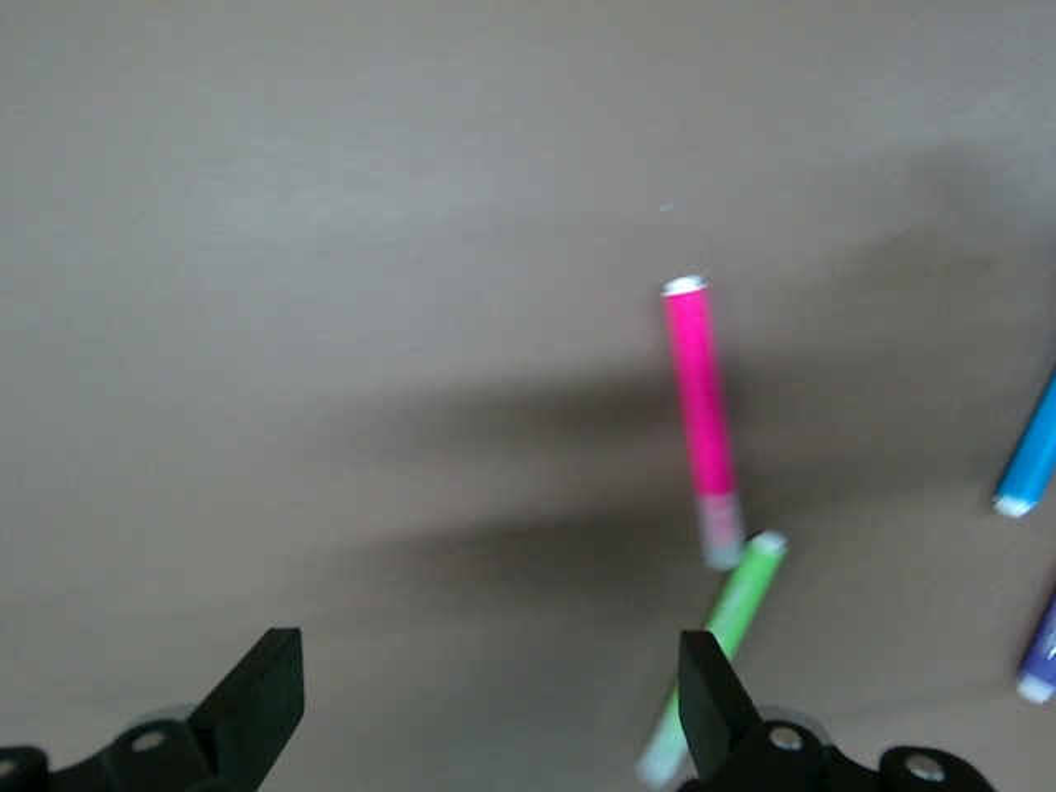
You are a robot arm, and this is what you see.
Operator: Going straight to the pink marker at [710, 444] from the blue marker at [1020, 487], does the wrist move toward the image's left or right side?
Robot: Left.
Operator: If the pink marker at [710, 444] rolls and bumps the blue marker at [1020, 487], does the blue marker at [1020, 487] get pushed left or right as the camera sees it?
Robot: Right.
